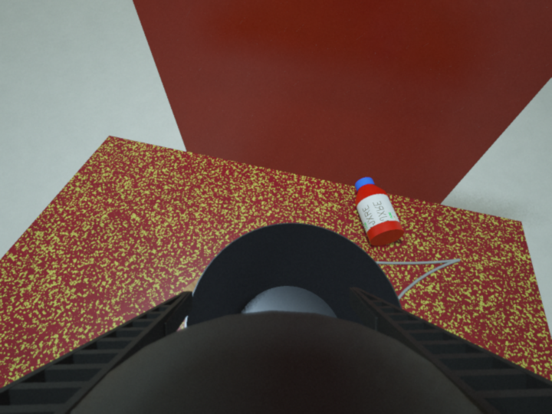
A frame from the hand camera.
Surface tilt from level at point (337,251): 87 deg
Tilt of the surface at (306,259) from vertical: 8 deg
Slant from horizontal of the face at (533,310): 0 deg
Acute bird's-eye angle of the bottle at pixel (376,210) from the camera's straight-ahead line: 10 deg
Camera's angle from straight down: 34 deg
